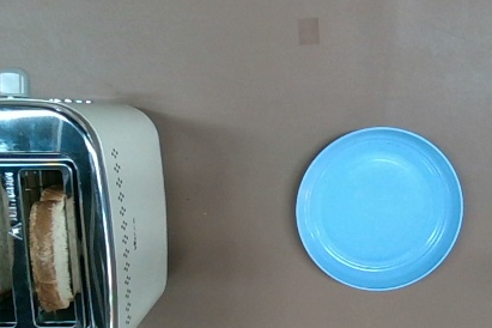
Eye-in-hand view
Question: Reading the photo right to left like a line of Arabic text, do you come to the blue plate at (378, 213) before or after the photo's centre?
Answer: before

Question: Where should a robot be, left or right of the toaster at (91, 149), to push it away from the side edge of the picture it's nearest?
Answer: left

